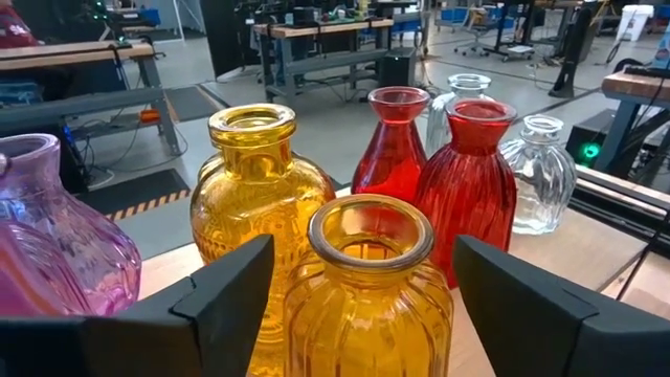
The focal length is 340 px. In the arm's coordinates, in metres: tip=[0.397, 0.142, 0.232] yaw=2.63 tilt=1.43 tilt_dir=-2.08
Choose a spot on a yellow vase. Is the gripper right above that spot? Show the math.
Yellow vase: pixel (367, 288)
Going straight down, the gripper lands at: (368, 250)
Offset right in the image ~ -0.002 m
Offset up in the image ~ -0.019 m
Image right, in the arm's axes = (cos(yaw), sin(yaw)) = (cos(2.63), sin(2.63)) = (-0.872, 0.490)
Image up, in the arm's axes = (-sin(yaw), cos(yaw)) = (-0.490, -0.872)
Move = offset right * image right + offset up * image up = -0.002 * (-0.872, 0.490) + (-0.019) * (-0.490, -0.872) = (0.011, 0.016) m
Goal = tip + move = (0.397, 0.142) + (0.011, 0.016) = (0.408, 0.158) m
Distance to move = sqrt(0.011**2 + 0.016**2) = 0.019 m
Lined up (within 0.02 m)? 0.019 < 0.02, so yes
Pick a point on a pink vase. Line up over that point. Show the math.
Pink vase: pixel (58, 246)
Going straight down, the gripper lands at: (368, 250)
Offset right in the image ~ -0.142 m
Offset up in the image ~ 0.038 m
Image right, in the arm's axes = (cos(yaw), sin(yaw)) = (cos(2.63), sin(2.63)) = (-0.872, 0.490)
Image up, in the arm's axes = (-sin(yaw), cos(yaw)) = (-0.490, -0.872)
Move = offset right * image right + offset up * image up = -0.142 * (-0.872, 0.490) + 0.038 * (-0.490, -0.872) = (0.105, -0.103) m
Goal = tip + move = (0.397, 0.142) + (0.105, -0.103) = (0.502, 0.039) m
Distance to move = sqrt(0.105**2 + (-0.103)**2) = 0.147 m
Lined up already (within 0.02 m)? 0.147 >= 0.02, so no
